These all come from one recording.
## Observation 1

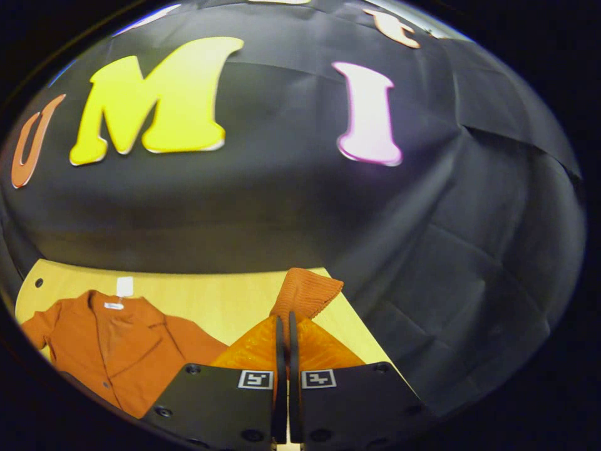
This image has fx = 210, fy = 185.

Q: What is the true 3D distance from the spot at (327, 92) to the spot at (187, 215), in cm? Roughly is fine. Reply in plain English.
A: Between the spot at (327, 92) and the spot at (187, 215), the distance is 42 cm.
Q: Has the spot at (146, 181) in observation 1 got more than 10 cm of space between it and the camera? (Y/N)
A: Y
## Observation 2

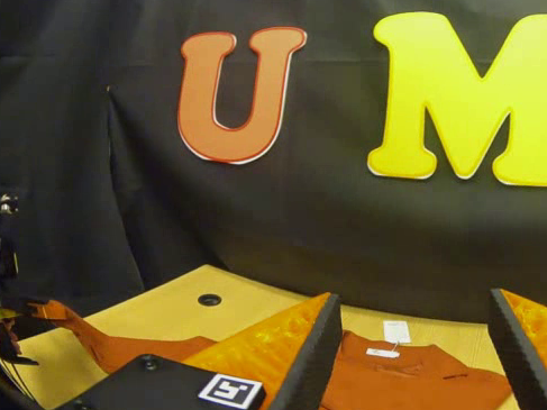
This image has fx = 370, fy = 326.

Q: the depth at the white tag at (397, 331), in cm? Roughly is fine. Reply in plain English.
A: From where the picture was taken, the white tag at (397, 331) is about 63 cm away.
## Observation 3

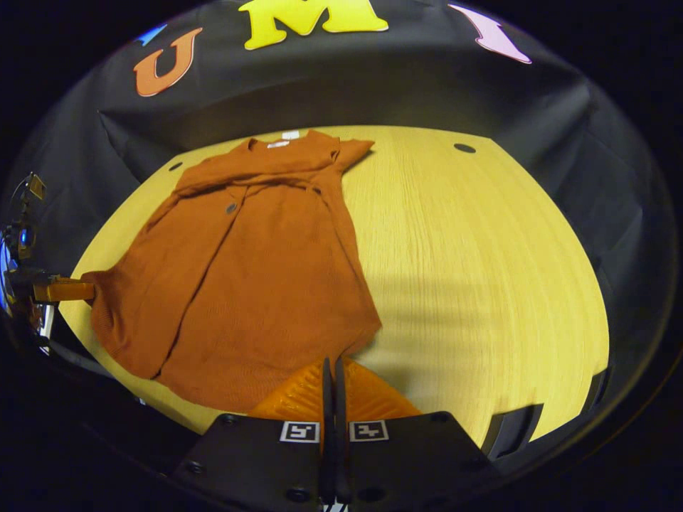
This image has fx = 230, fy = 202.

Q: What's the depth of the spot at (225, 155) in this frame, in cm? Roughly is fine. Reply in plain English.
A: The depth of the spot at (225, 155) is 45 cm.
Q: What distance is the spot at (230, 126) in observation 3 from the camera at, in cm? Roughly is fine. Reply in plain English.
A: From where the picture was taken, the spot at (230, 126) in observation 3 is about 54 cm away.
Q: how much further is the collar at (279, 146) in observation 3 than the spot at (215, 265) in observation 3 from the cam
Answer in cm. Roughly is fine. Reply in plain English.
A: Taking the spot at (215, 265) in observation 3 as the reference, the collar at (279, 146) in observation 3 is farther away by 22 cm.
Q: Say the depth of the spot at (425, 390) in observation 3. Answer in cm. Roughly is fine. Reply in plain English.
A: Along the camera's viewing axis, the spot at (425, 390) in observation 3 is 15 cm out.
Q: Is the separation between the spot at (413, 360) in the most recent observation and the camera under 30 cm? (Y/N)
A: Y
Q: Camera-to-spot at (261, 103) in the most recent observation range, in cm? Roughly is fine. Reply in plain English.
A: Measured from the camera, the spot at (261, 103) in the most recent observation is 47 cm away.
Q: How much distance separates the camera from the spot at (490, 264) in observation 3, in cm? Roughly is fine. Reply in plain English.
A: The spot at (490, 264) in observation 3 is at a depth of 22 cm.
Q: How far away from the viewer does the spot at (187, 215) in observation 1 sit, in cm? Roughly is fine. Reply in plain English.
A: From where the picture was taken, the spot at (187, 215) in observation 1 is about 36 cm away.
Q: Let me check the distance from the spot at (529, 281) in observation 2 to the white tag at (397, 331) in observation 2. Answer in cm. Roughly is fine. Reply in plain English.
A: Measured in 3D, the distance from the spot at (529, 281) in observation 2 to the white tag at (397, 331) in observation 2 is 27 cm.
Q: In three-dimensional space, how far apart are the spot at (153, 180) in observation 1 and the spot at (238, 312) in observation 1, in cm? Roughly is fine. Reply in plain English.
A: The real-world distance between the spot at (153, 180) in observation 1 and the spot at (238, 312) in observation 1 is approximately 36 cm.
